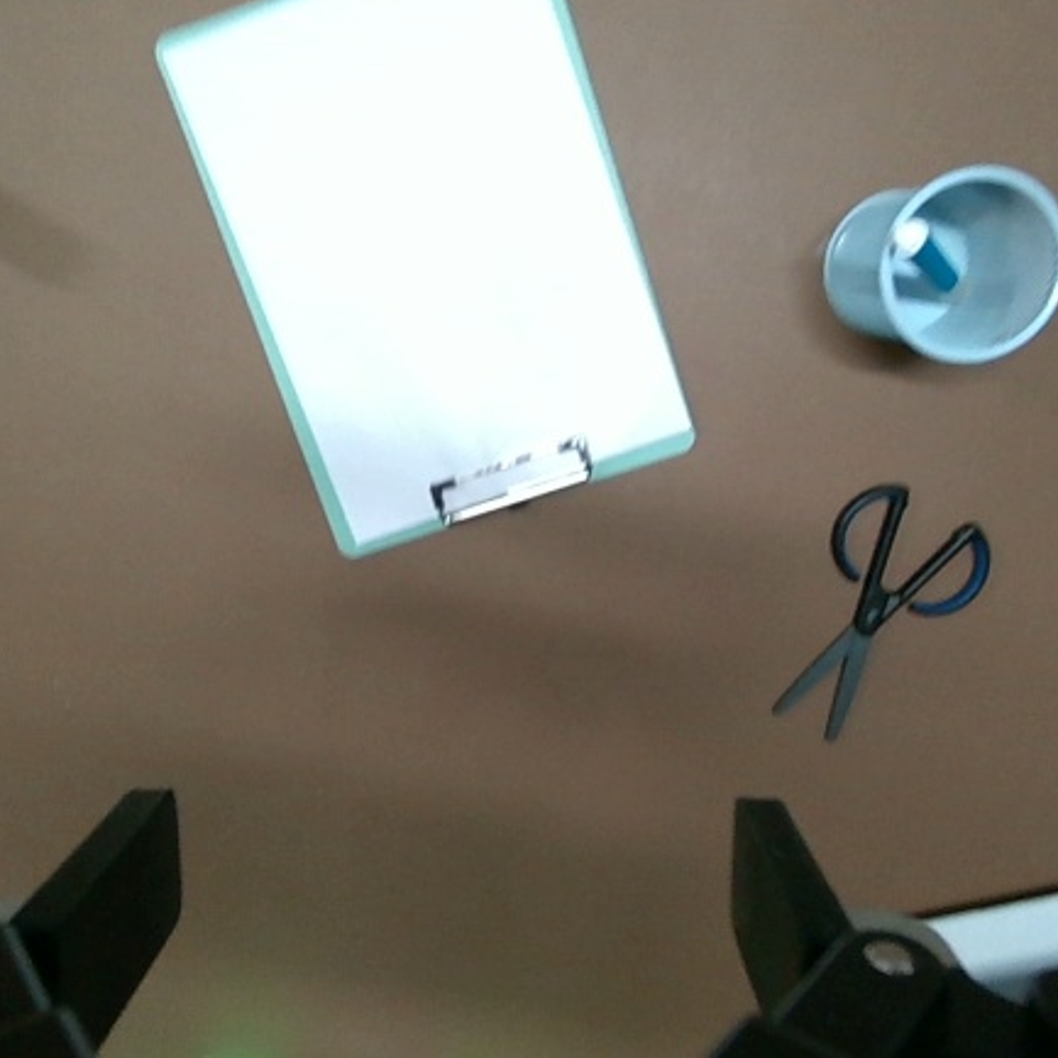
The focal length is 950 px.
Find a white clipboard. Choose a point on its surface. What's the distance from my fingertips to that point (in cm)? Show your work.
Where the fingertips would meet: at (464, 820), depth ≈ 16.4 cm
White clipboard: at (399, 142), depth ≈ 52.5 cm
Forward = object depth − fingertip depth = 52.5 − 16.4 = 36.1 cm
Right of the fingertips ≈ -6.0 cm
Down from the fingertips ≈ -24.5 cm
Total distance = √(forward² + right² + down²) = √(36.1² + (-6.0)² + (-24.5)²) = 44.0 cm
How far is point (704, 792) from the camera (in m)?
0.59
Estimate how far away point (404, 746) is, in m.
0.59
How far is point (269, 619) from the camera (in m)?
0.57
